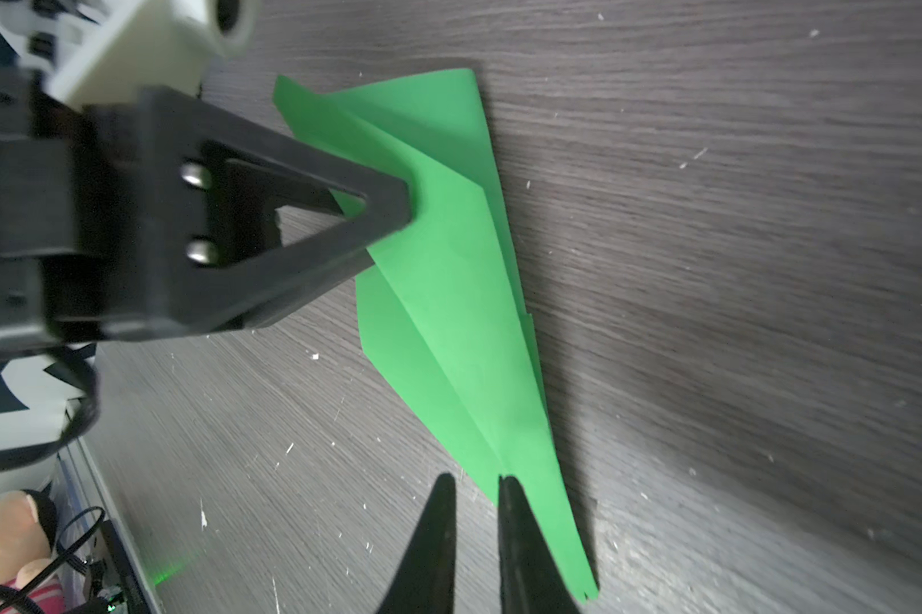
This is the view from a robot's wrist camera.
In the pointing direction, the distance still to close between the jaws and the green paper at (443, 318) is 5.8 cm.
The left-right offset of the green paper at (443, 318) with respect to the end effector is 1.2 cm to the left.
